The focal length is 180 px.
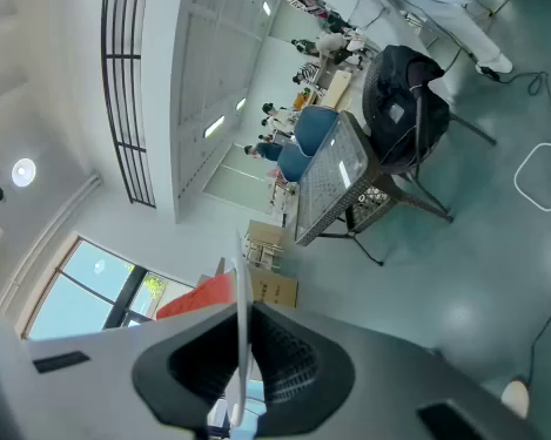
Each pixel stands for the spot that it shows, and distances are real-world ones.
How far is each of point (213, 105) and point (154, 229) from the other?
3.404 meters

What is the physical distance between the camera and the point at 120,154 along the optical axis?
2.555 meters

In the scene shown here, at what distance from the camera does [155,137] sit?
2164 millimetres

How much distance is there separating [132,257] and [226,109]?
497.4 cm

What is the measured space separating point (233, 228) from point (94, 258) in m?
3.375

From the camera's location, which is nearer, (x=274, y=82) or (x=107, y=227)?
(x=107, y=227)

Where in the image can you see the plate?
[240, 275]

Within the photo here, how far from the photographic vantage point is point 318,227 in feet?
3.048

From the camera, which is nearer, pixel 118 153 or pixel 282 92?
pixel 118 153

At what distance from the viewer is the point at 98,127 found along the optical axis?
6.949 ft

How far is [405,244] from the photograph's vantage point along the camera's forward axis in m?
1.014

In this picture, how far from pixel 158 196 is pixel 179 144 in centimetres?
113.9

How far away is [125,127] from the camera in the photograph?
2.176m

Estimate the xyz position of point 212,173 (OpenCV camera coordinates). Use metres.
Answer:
(-1.982, -1.497, 5.242)

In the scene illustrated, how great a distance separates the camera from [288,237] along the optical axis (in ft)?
12.114

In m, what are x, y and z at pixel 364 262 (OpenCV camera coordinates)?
(0.709, 0.331, 1.330)

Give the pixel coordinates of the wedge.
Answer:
[199,299]

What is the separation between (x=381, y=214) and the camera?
1042mm

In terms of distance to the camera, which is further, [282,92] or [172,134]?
[282,92]
